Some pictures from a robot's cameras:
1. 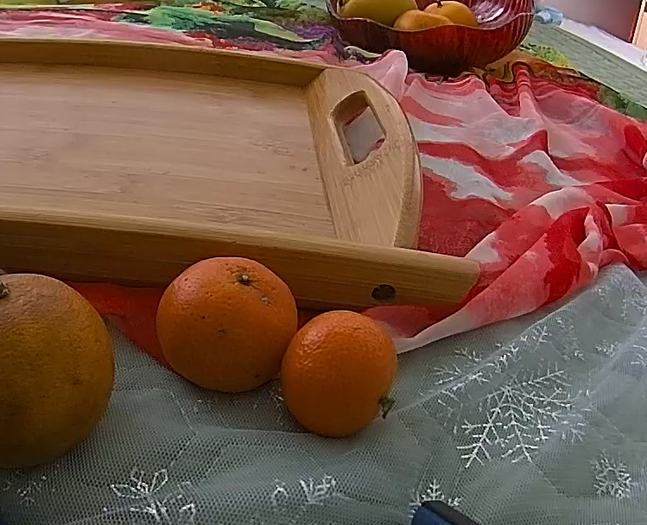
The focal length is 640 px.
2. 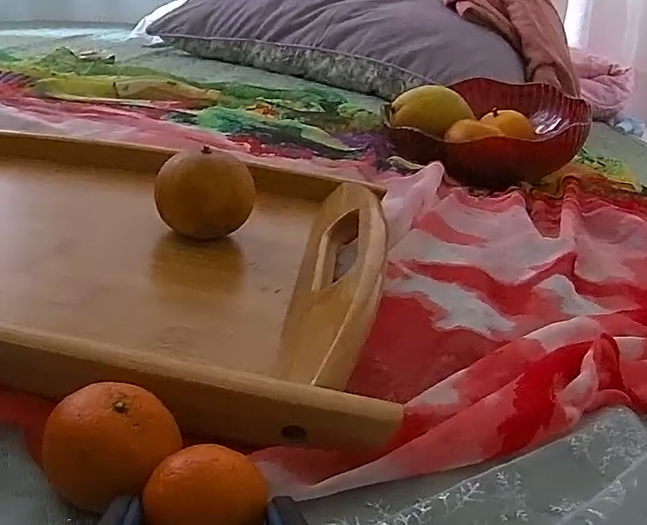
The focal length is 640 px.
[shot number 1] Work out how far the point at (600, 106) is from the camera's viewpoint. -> 53 cm
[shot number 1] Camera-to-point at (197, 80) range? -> 40 cm
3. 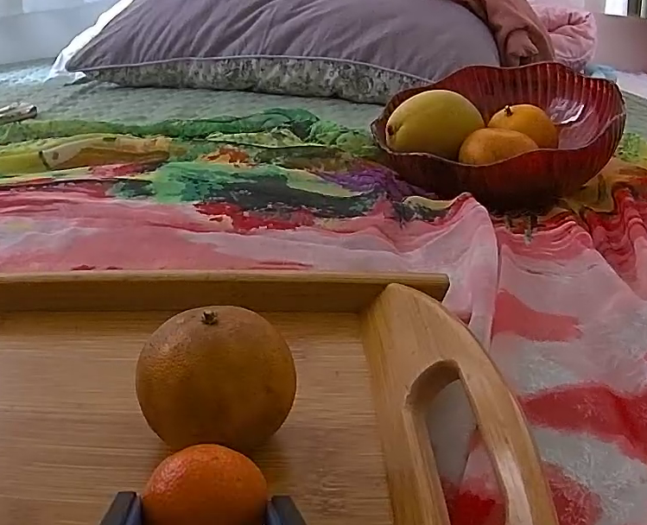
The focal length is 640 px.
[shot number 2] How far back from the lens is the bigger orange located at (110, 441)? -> 16 cm
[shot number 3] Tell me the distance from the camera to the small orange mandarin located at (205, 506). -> 13 cm
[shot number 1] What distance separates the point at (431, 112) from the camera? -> 45 cm
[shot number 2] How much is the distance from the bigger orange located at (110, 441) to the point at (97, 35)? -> 145 cm
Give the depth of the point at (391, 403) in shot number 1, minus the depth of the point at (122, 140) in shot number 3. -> -38 cm
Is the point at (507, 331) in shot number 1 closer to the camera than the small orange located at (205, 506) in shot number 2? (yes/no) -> no
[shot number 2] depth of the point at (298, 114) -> 66 cm
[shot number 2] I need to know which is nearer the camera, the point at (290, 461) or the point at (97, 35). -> the point at (290, 461)
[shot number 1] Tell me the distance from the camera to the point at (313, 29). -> 60 cm
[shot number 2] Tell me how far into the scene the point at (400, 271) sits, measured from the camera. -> 35 cm
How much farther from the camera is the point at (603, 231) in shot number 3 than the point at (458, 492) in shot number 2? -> 22 cm
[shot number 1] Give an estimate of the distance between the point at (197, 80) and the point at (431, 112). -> 16 cm
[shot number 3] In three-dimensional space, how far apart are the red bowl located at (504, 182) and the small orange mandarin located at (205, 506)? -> 37 cm
